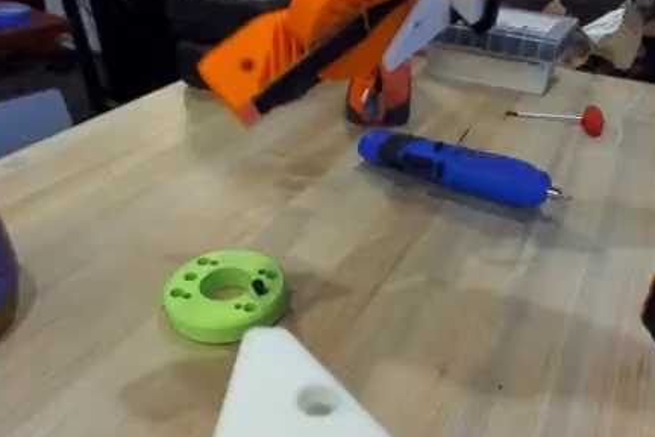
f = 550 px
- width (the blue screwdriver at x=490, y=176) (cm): 4.3
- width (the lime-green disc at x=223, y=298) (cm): 8.8
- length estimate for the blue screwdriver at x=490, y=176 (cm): 22.1
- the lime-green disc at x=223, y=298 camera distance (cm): 42.1
